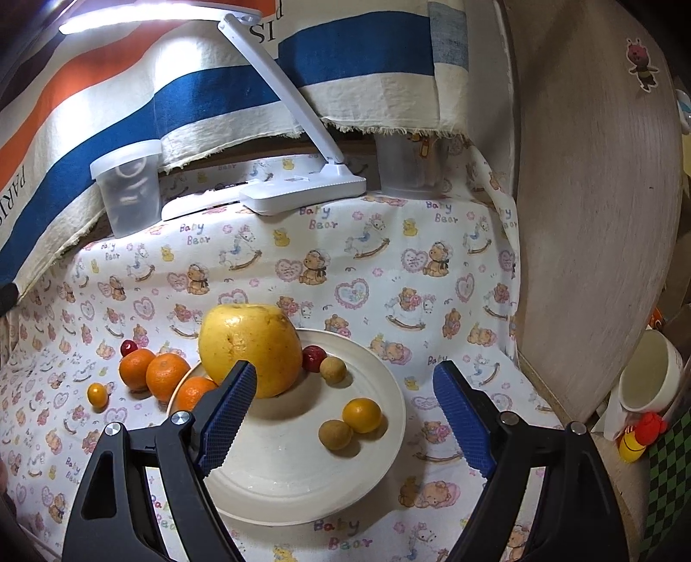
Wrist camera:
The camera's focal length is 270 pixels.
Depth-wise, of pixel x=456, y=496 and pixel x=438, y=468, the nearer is pixel x=456, y=496.
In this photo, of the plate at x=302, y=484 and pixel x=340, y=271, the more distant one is pixel x=340, y=271.
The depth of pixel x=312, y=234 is 25.8 centimetres.
